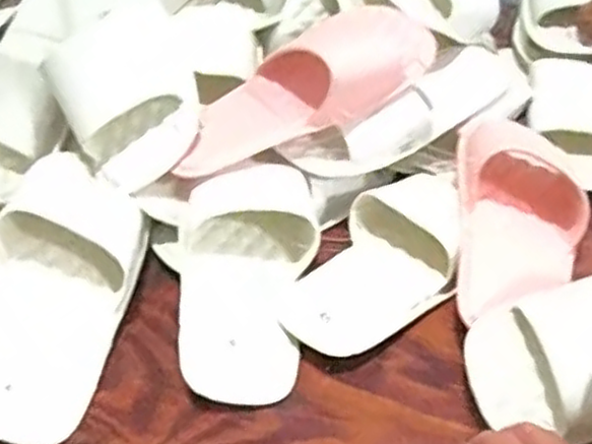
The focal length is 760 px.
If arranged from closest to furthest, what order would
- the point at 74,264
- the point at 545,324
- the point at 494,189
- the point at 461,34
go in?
the point at 545,324
the point at 74,264
the point at 494,189
the point at 461,34

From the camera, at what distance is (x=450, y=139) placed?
66.0 centimetres

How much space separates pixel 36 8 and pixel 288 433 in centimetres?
47.1

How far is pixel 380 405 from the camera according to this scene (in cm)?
48.7

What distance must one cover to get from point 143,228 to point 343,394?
7.91 inches

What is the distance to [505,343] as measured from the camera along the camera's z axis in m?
0.480

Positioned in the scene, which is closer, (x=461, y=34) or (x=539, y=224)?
(x=539, y=224)

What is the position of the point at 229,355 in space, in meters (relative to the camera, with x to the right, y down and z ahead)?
(-0.044, 0.088, 0.499)

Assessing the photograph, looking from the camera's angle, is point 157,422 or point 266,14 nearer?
point 157,422

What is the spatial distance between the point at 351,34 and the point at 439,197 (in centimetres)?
15.0

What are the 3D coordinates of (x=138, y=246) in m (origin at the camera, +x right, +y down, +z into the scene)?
(-0.117, 0.018, 0.567)

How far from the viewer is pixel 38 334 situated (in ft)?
1.659

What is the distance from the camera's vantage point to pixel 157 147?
1.933ft

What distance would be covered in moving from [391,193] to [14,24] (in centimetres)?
38.5

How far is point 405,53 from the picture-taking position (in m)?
0.604

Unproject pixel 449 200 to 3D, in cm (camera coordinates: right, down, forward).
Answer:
(11.8, -1.6, 58.5)

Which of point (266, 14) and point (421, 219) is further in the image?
point (266, 14)

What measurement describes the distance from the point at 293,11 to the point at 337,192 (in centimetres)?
17.4

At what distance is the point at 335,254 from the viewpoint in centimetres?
58.0

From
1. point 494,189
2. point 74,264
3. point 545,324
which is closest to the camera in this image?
point 545,324

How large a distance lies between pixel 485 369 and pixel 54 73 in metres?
0.386

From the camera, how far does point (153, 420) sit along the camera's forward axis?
1.596 ft

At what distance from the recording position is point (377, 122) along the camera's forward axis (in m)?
0.602
